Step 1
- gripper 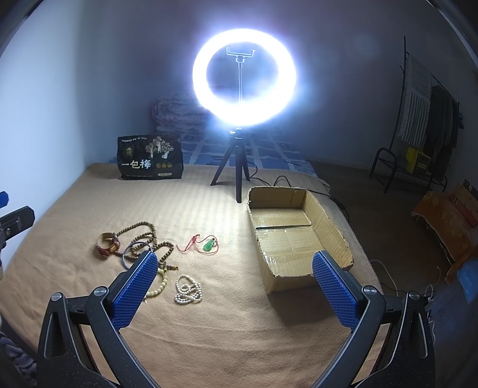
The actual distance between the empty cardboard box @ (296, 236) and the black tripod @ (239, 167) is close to 0.241 m.
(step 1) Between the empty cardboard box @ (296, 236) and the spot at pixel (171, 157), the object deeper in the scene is the spot at pixel (171, 157).
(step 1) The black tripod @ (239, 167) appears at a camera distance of 0.511 m.
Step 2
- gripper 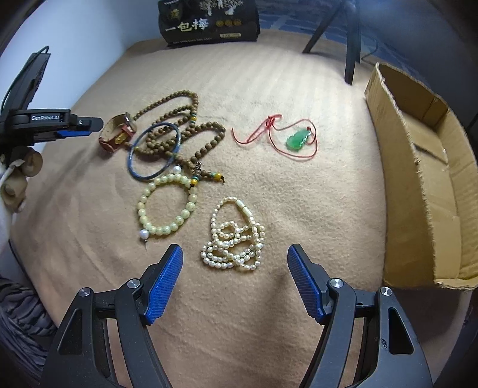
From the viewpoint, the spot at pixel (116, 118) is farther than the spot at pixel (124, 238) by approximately 0.057 m.
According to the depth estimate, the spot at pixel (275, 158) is 0.164 m from the camera.
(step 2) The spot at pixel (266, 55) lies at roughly 0.256 m from the camera.
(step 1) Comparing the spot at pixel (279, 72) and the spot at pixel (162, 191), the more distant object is the spot at pixel (162, 191).
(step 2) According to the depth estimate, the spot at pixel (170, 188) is 0.167 m from the camera.
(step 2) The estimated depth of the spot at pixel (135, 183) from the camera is 0.176 m.
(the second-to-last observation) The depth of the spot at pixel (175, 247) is 0.361 m.
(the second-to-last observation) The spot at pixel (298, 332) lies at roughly 0.222 m from the camera.
